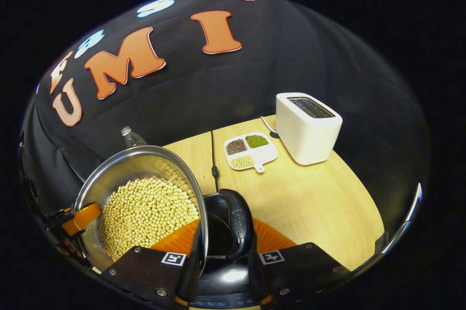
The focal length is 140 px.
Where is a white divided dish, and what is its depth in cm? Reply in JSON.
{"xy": [250, 150], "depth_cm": 40.6}
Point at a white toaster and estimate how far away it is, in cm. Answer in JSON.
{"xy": [308, 127], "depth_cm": 24.4}
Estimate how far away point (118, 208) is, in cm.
19.3
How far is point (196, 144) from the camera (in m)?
0.522
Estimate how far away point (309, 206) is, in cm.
24.3
